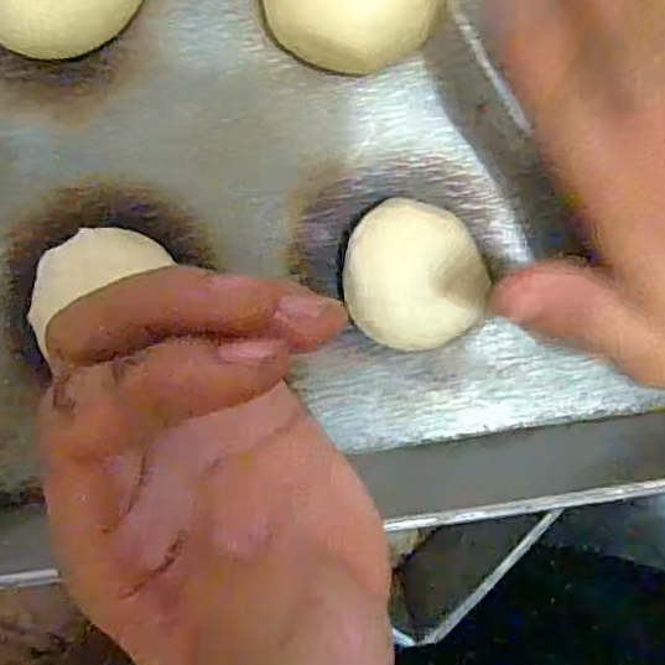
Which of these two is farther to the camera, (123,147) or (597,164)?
(123,147)

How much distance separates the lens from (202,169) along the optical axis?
28.2 centimetres

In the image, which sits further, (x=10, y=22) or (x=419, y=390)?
(x=419, y=390)

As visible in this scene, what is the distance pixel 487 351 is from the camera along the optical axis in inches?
11.72

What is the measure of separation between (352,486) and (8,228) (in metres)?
0.172

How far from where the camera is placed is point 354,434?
0.292 m

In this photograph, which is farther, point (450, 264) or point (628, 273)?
point (450, 264)

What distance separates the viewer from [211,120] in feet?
0.916

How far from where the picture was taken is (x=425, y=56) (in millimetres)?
277

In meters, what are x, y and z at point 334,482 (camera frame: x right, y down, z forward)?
(0.001, 0.045, 0.219)

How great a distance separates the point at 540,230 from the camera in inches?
11.43

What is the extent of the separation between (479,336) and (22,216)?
19.2cm

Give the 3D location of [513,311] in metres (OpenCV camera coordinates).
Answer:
(0.055, -0.006, 0.213)

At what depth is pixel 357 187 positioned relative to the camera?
11.24 inches

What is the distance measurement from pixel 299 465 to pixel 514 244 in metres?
0.140

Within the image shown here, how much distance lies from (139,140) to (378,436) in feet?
0.505

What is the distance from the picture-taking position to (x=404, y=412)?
0.971 ft

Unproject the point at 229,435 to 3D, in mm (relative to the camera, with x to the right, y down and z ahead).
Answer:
(-27, 27, 187)

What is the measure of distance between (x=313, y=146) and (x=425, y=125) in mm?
46

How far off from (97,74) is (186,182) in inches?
2.13

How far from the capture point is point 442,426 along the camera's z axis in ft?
0.990
